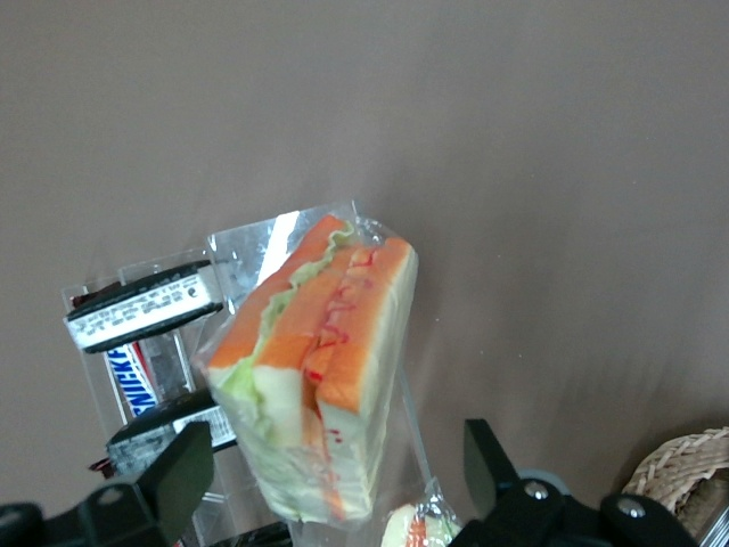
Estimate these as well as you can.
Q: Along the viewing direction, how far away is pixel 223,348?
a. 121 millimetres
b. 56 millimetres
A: a
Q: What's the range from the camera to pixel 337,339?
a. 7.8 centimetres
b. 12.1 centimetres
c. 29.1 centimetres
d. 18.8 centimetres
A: b
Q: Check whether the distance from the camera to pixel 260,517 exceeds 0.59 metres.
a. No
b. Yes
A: a
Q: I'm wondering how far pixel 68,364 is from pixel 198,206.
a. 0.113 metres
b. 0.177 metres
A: b
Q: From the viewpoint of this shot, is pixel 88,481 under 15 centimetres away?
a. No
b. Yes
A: a
